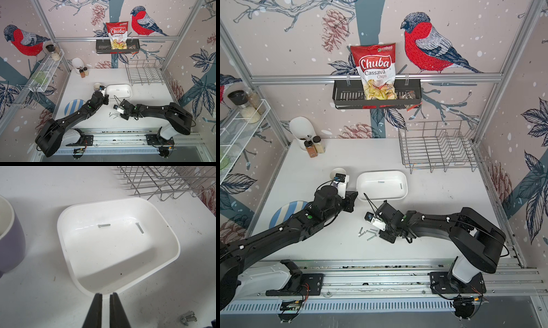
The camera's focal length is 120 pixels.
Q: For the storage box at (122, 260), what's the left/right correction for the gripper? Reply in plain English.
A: Taken left-right from the claw, the storage box at (122, 260) is located 3.6 cm to the right.
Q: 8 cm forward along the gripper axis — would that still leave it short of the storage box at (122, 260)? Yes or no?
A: yes
